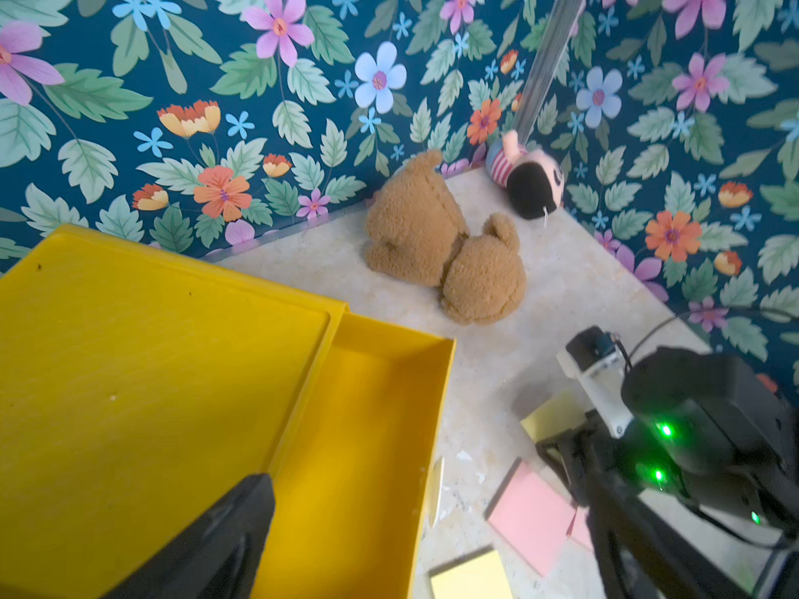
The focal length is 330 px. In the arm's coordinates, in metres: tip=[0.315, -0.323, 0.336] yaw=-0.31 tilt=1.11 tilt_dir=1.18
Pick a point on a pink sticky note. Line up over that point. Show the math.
Pink sticky note: pixel (532, 516)
Spot straight below the gripper: (402, 525)
Offset right in the picture ≈ 0.167 m
Offset up in the picture ≈ 0.025 m
Picture right, in the arm's axes = (cos(yaw), sin(yaw)) = (cos(-0.31), sin(-0.31)) = (0.952, -0.305)
Picture up, in the arm's axes = (-sin(yaw), cos(yaw)) = (0.305, 0.952)
Move = offset right × picture right + offset up × picture up = 0.167 × (0.952, -0.305) + 0.025 × (0.305, 0.952) = (0.167, -0.027) m
New position = tip + move = (0.315, -0.323) + (0.167, -0.027) = (0.482, -0.350) m
Length of the move = √(0.167² + (-0.027)²) = 0.169 m
Lined up to begin with (within 0.02 m)? 0.169 ≥ 0.02, so no
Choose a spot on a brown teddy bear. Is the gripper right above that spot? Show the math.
Brown teddy bear: pixel (425, 250)
Spot straight below the gripper: (402, 525)
Offset right in the picture ≈ 0.024 m
Offset up in the picture ≈ 0.300 m
Picture right, in the arm's axes = (cos(yaw), sin(yaw)) = (cos(-0.31), sin(-0.31)) = (0.952, -0.305)
Picture up, in the arm's axes = (-sin(yaw), cos(yaw)) = (0.305, 0.952)
Move = offset right × picture right + offset up × picture up = 0.024 × (0.952, -0.305) + 0.300 × (0.305, 0.952) = (0.114, 0.278) m
New position = tip + move = (0.315, -0.323) + (0.114, 0.278) = (0.429, -0.045) m
Length of the move = √(0.114² + 0.278²) = 0.300 m
Lined up (within 0.02 m)? 0.300 ≥ 0.02, so no
